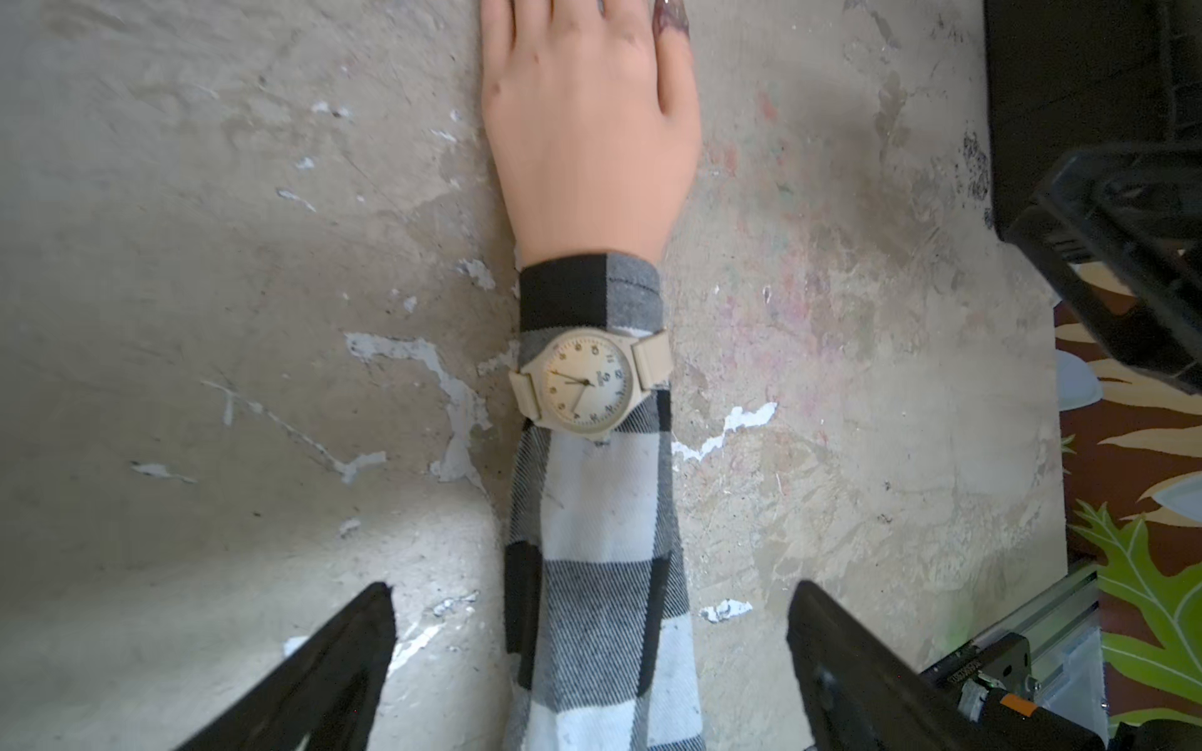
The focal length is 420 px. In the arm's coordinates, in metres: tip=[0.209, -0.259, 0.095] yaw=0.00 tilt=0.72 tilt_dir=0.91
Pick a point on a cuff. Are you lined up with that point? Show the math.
Cuff: at (589, 295)
Spot straight below the gripper: (523, 541)
Error right in the picture: about 0.015 m
Error up in the picture: about 0.076 m
Picture right, in the arm's axes = (cos(yaw), sin(yaw)) = (cos(0.00), sin(0.00)) = (1.000, 0.000)
Picture up, in the arm's axes = (-sin(yaw), cos(yaw)) = (0.000, 1.000)
Move = error right * picture right + error up * picture up = 0.015 * (1.000, 0.000) + 0.076 * (0.000, 1.000) = (0.015, 0.076) m
Target = tip + move = (0.209, -0.259) + (0.015, 0.076) = (0.224, -0.183) m
Distance to move = sqrt(0.015^2 + 0.076^2) = 0.077 m
Lined up (within 0.02 m)? 0.077 >= 0.02, so no
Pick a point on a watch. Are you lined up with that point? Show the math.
Watch: at (589, 380)
Spot straight below the gripper: (523, 541)
Error right in the picture: about 0.013 m
Error up in the picture: about 0.050 m
Picture right, in the arm's axes = (cos(yaw), sin(yaw)) = (cos(0.00), sin(0.00)) = (1.000, 0.000)
Picture up, in the arm's axes = (-sin(yaw), cos(yaw)) = (0.000, 1.000)
Move = error right * picture right + error up * picture up = 0.013 * (1.000, 0.000) + 0.050 * (0.000, 1.000) = (0.013, 0.050) m
Target = tip + move = (0.209, -0.259) + (0.013, 0.050) = (0.222, -0.209) m
Distance to move = sqrt(0.013^2 + 0.050^2) = 0.052 m
Lined up (within 0.02 m)? 0.052 >= 0.02, so no
